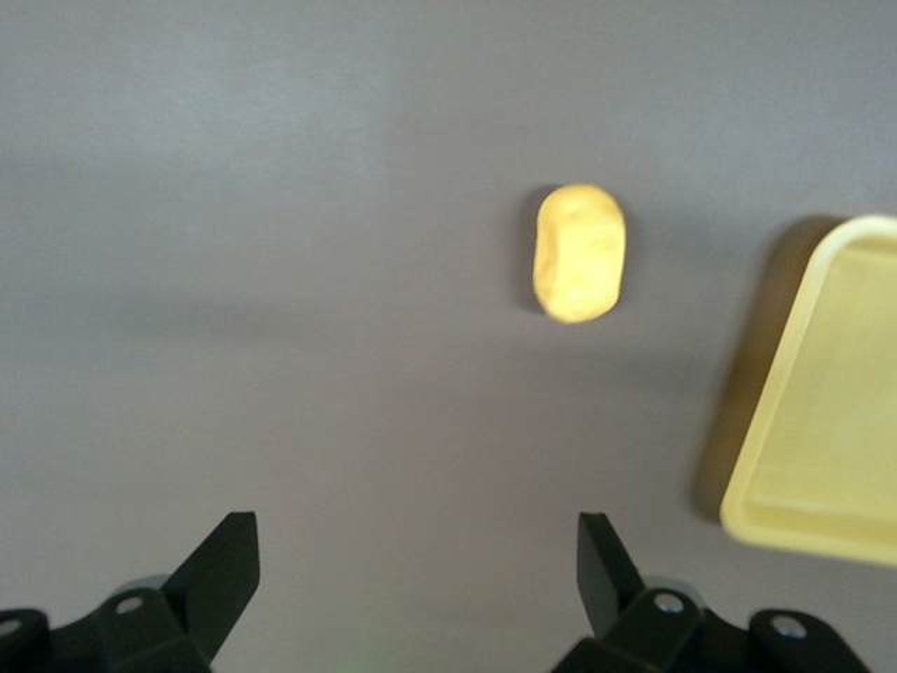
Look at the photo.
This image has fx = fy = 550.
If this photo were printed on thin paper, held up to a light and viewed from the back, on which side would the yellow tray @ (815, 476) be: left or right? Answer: Left.
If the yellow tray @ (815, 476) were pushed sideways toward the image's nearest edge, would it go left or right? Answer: Right.
